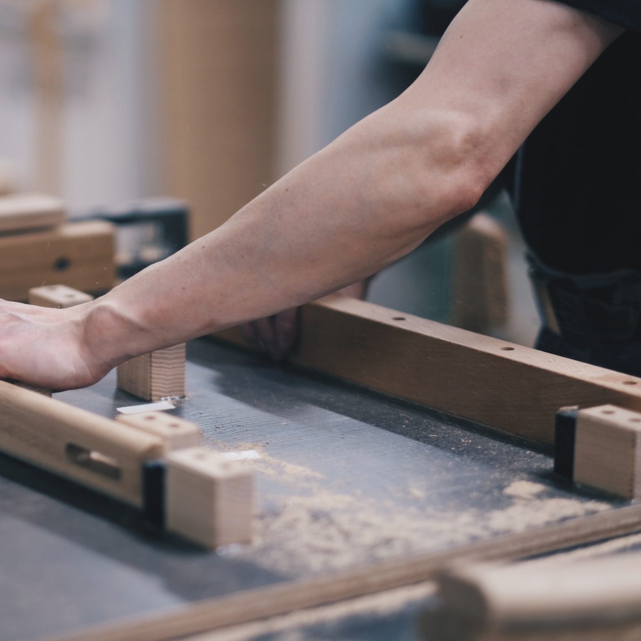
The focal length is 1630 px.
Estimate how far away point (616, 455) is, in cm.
120.6
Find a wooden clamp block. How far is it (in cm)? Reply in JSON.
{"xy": [208, 498], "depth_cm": 110.7}
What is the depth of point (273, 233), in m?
1.318
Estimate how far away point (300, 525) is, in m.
1.153
